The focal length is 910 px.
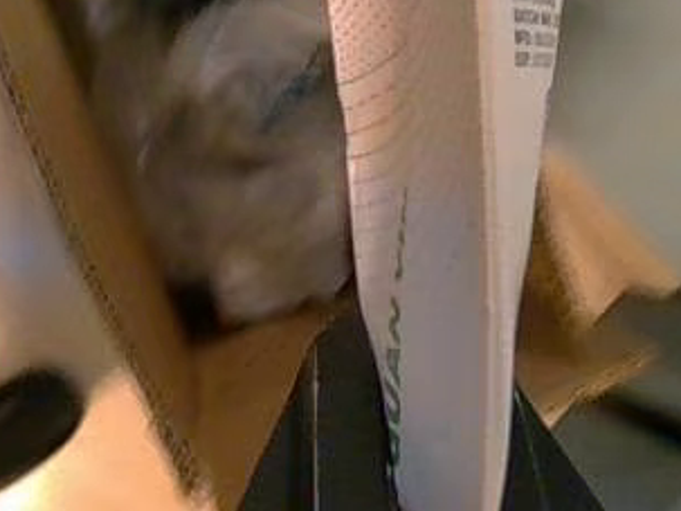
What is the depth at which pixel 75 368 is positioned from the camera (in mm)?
691

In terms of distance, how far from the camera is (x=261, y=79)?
1.721 ft

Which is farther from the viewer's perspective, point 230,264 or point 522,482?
point 230,264

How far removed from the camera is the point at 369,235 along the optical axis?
0.079 meters

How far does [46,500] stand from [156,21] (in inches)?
15.45

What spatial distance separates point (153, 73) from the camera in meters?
0.511

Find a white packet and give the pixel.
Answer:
(441, 23)

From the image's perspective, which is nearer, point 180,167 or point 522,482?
point 522,482

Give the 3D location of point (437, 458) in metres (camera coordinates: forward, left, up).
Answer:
(0.070, -0.007, -0.015)

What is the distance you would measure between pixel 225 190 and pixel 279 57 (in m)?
0.092

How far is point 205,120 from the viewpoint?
0.530m

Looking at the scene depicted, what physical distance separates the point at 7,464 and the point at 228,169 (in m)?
0.267

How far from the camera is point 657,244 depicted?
799 millimetres

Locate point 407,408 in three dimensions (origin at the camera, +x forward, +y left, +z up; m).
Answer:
(0.073, -0.005, -0.012)

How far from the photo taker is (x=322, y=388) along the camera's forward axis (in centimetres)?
8.4

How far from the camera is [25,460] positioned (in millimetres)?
649

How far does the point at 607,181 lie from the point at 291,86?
1.187 feet
